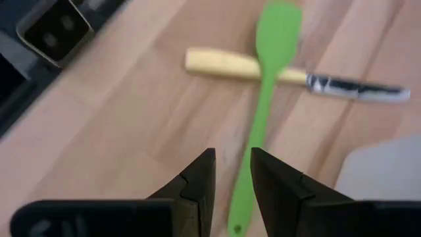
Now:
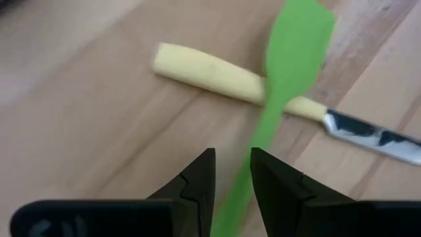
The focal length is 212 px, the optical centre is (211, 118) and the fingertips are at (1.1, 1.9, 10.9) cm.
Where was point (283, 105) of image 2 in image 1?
[275, 78]
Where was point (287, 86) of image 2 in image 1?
[276, 65]
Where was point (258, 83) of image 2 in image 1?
[255, 65]
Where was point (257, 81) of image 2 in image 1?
[255, 64]
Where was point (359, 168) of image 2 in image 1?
[337, 112]
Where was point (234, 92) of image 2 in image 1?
[240, 76]
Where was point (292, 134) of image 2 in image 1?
[285, 96]
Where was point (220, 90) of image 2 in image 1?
[230, 75]
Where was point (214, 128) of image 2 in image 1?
[230, 103]
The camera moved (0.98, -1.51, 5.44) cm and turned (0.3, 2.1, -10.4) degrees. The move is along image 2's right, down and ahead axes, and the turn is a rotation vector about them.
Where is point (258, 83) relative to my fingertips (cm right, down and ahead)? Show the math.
In image 1: (255, 65)
Lens distortion: small
Corrected for the turn = (255, 65) rotated by (-0.3, -2.1, 10.4) degrees = (256, 75)
Disparity in y = 75 - 83 = -8 px, too small to triangulate
Depth ≈ 10.9 cm
Right of the camera = (x - centre x) · depth / focal length = (258 - 211) · 10.9 / 212 = 2.4 cm
Down from the camera = (y - centre y) · depth / focal length = (83 - 118) · 10.9 / 212 = -1.8 cm
From the fingertips = (right, down, depth) - fingertips = (2.4, -1.8, 10.9) - (1.1, 1.9, 10.9) = (1.3, -3.7, 0.0) cm
Between the fingers? no
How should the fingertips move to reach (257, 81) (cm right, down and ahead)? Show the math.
In image 1: (255, 64)
Lens distortion: small
Corrected for the turn = (255, 64) rotated by (-0.3, -2.1, 10.4) degrees = (256, 74)
Disparity in y = 74 - 81 = -7 px, too small to triangulate
Depth ≈ 10.9 cm
Right of the camera = (x - centre x) · depth / focal length = (257 - 211) · 10.9 / 212 = 2.4 cm
Down from the camera = (y - centre y) · depth / focal length = (81 - 118) · 10.9 / 212 = -1.9 cm
From the fingertips = (right, down, depth) - fingertips = (2.4, -1.9, 10.9) - (1.1, 1.9, 10.9) = (1.3, -3.8, 0.0) cm
Between the fingers? no
